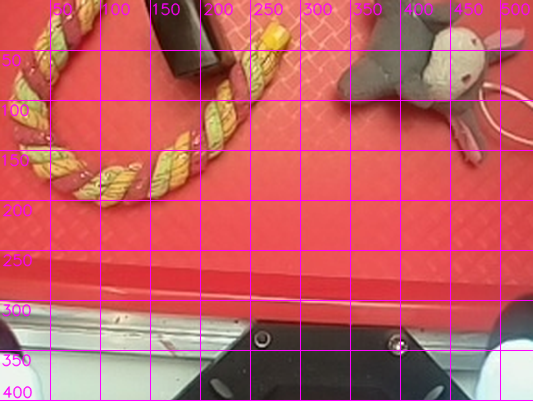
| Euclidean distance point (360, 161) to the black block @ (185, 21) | 4.1 inches |
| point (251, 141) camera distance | 11.4 inches |
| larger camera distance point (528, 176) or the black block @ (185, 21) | point (528, 176) |
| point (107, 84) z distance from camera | 11.3 inches |
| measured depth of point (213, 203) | 11.3 inches |
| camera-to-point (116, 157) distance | 11.3 inches |
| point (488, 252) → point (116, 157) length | 7.1 inches |
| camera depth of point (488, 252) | 11.5 inches |
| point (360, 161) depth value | 11.4 inches |
